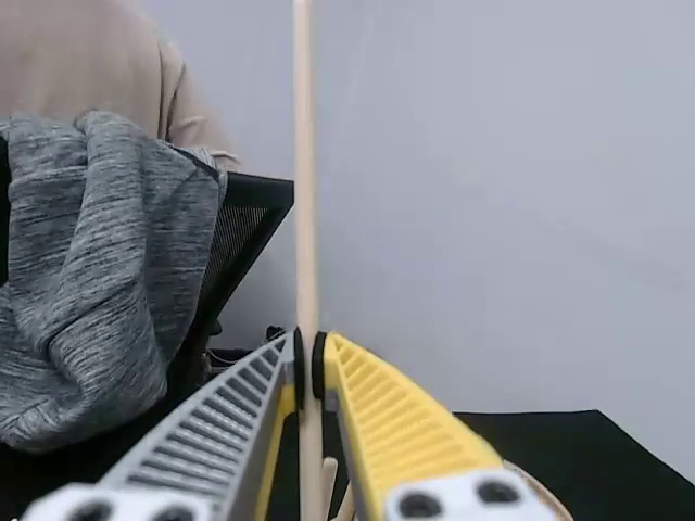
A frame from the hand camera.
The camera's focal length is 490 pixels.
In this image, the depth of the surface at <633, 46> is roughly 643 millimetres.
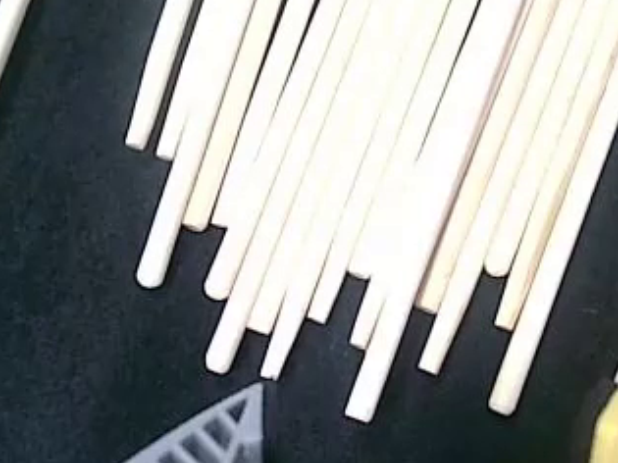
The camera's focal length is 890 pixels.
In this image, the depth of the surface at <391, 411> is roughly 187 millimetres.
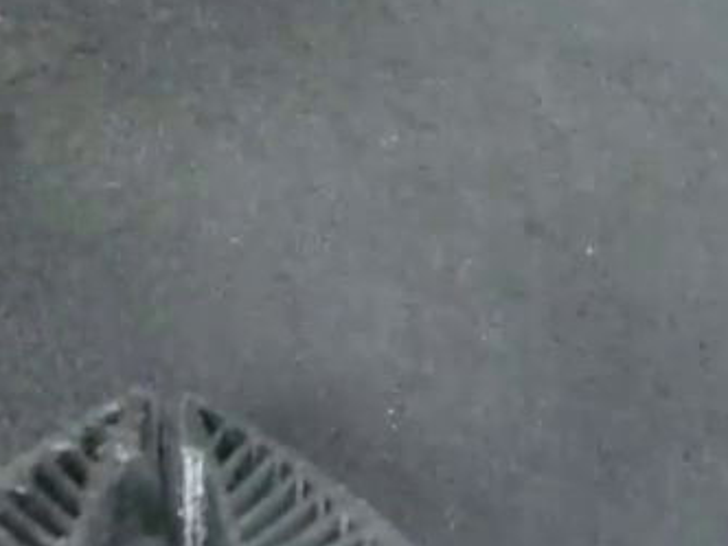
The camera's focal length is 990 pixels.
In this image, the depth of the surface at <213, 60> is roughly 182 millimetres.
